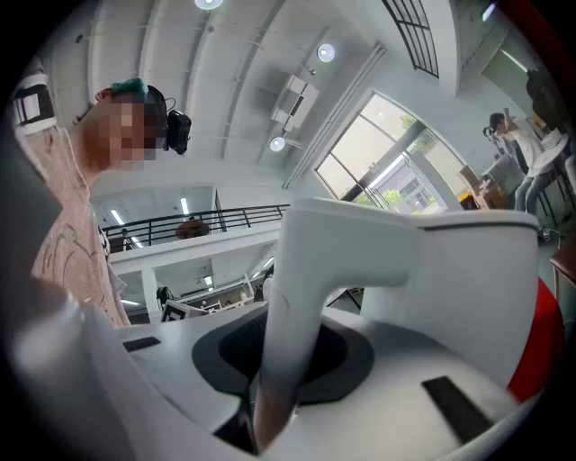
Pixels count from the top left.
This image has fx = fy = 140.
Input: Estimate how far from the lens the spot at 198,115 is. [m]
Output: 2.616 meters
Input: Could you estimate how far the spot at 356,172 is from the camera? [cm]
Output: 365.0 centimeters
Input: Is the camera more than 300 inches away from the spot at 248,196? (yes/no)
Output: No
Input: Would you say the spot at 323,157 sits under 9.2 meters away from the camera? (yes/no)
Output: Yes
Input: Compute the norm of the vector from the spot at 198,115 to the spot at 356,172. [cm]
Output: 479.6 centimeters
